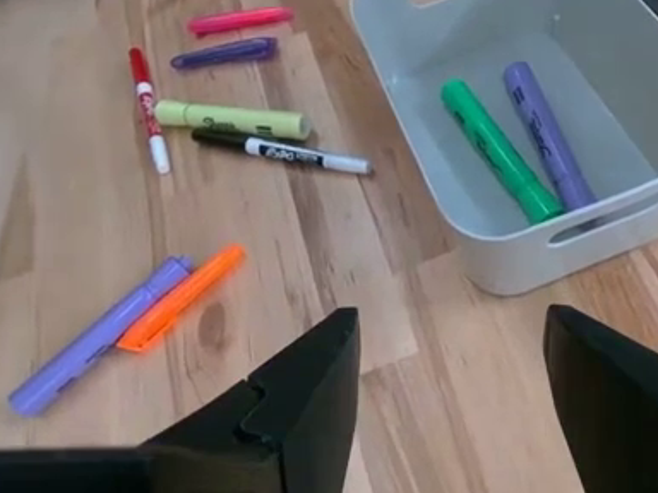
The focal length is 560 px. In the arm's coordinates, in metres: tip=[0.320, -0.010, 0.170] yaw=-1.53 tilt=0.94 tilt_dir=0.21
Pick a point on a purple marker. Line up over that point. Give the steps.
Purple marker: at (36, 394)
Spot straight below the gripper: (516, 473)
Offset right in the image: about -0.256 m
Offset up in the image: about 0.044 m
Image right, in the arm's axes = (cos(yaw), sin(yaw)) = (cos(-1.53), sin(-1.53)) = (0.041, -0.999)
Image up, in the arm's axes = (-sin(yaw), cos(yaw)) = (0.999, 0.041)
Move = offset right * image right + offset up * image up = -0.256 * (0.041, -0.999) + 0.044 * (0.999, 0.041) = (0.033, 0.258) m
Target = tip + move = (0.320, -0.010) + (0.033, 0.258) = (0.353, 0.248) m
Distance to move = sqrt(0.033^2 + 0.258^2) = 0.260 m
Lined up before moving (within 0.02 m)? 0.260 >= 0.02, so no
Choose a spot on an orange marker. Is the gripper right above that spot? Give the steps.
Orange marker: at (153, 324)
Spot straight below the gripper: (516, 473)
Offset right in the image: about -0.198 m
Offset up in the image: about 0.084 m
Image right, in the arm's axes = (cos(yaw), sin(yaw)) = (cos(-1.53), sin(-1.53)) = (0.041, -0.999)
Image up, in the arm's axes = (-sin(yaw), cos(yaw)) = (0.999, 0.041)
Move = offset right * image right + offset up * image up = -0.198 * (0.041, -0.999) + 0.084 * (0.999, 0.041) = (0.076, 0.201) m
Target = tip + move = (0.320, -0.010) + (0.076, 0.201) = (0.396, 0.191) m
Distance to move = sqrt(0.076^2 + 0.201^2) = 0.215 m
Lined up (within 0.02 m)? 0.215 >= 0.02, so no
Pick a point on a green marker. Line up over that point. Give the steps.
Green marker: at (538, 201)
Spot straight below the gripper: (516, 473)
Offset right in the image: about 0.028 m
Offset up in the image: about 0.135 m
Image right, in the arm's axes = (cos(yaw), sin(yaw)) = (cos(-1.53), sin(-1.53)) = (0.041, -0.999)
Image up, in the arm's axes = (-sin(yaw), cos(yaw)) = (0.999, 0.041)
Move = offset right * image right + offset up * image up = 0.028 * (0.041, -0.999) + 0.135 * (0.999, 0.041) = (0.136, -0.022) m
Target = tip + move = (0.320, -0.010) + (0.136, -0.022) = (0.456, -0.032) m
Distance to move = sqrt(0.136^2 + (-0.022)^2) = 0.138 m
Lined up before moving (within 0.02 m)? 0.138 >= 0.02, so no
